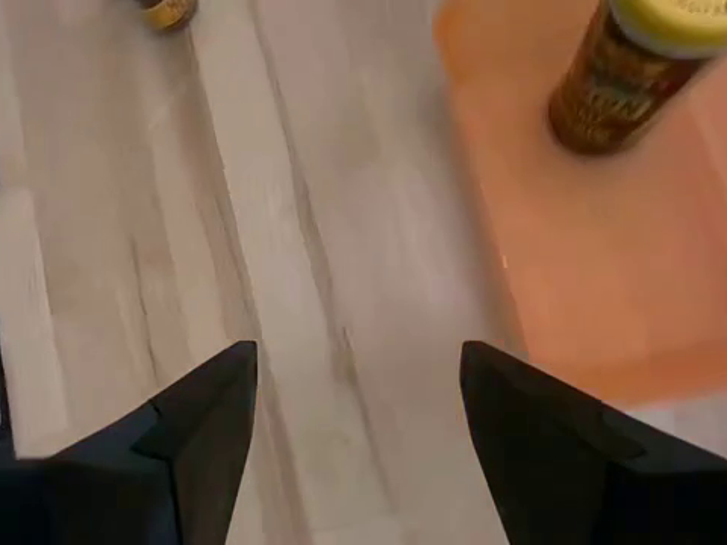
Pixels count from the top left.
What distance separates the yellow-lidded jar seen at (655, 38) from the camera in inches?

It's 6 inches away.

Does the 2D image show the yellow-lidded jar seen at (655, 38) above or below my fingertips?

In the 2D image, the yellow-lidded jar seen at (655, 38) is above the fingertips.

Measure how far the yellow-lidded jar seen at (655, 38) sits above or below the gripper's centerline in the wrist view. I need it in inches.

Looks like 3 inches up.

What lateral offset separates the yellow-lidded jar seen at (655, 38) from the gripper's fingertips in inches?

Close to 4 inches right.

